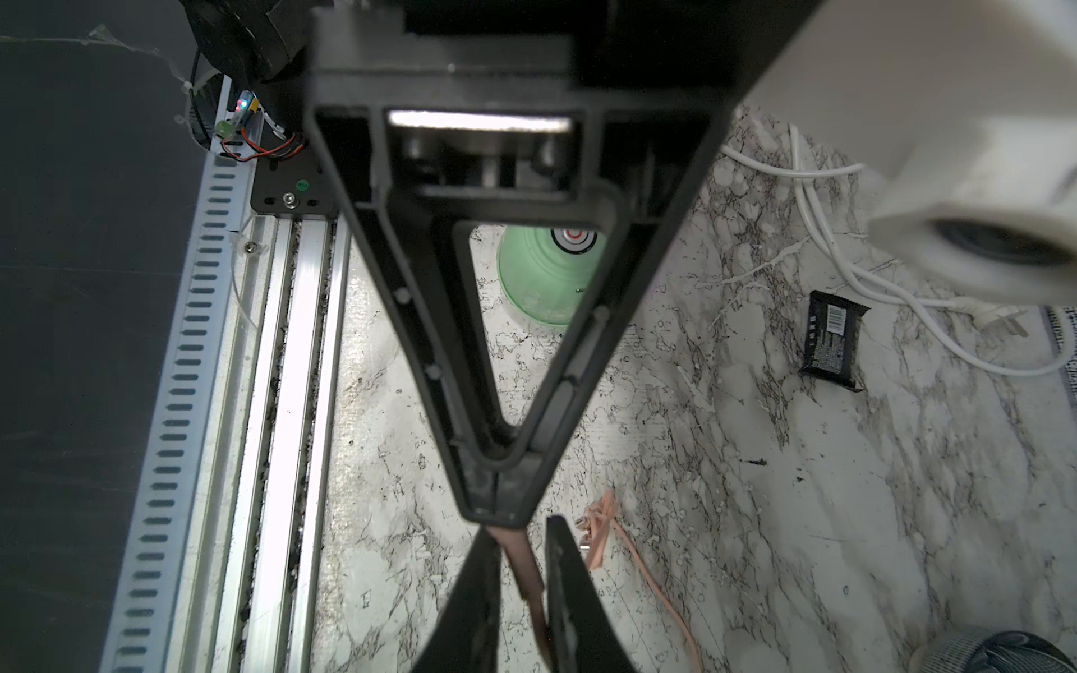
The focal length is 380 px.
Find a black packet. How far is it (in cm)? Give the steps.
Location: (832, 337)
Opposite edges: (830, 381), (840, 297)
Apparent span = sqrt((840 - 830)**2 + (381 - 297)**2) = 85 px
Actual span ~ 7.8 cm
Distance = focal length * actual span / apparent span = 380 * 7.8 / 85 = 34.9 cm
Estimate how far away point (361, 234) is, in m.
0.07
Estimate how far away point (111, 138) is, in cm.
33.9
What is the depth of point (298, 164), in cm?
34.3
